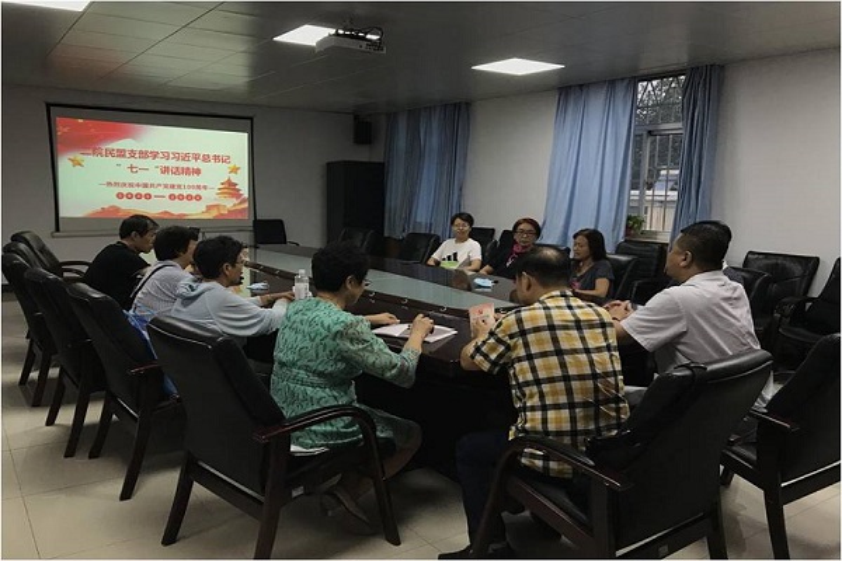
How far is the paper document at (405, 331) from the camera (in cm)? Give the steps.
Edge pixels: (373, 329), (455, 334)
True size ≈ 30.0 cm
Size in pixels = sqrt((455 - 373)^2 + (334 - 329)^2) = 82 px
Focal length ≈ 680 px
Distance = focal length * true size / size in pixels = 680 * 30.0 / 82 = 248.8 cm
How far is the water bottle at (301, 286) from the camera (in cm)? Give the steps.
Edge pixels: (298, 270), (303, 299)
True size ≈ 13.6 cm
Size in pixels = sqrt((303 - 298)^2 + (299 - 270)^2) = 29 px
Distance = focal length * true size / size in pixels = 680 * 13.6 / 29 = 318.9 cm
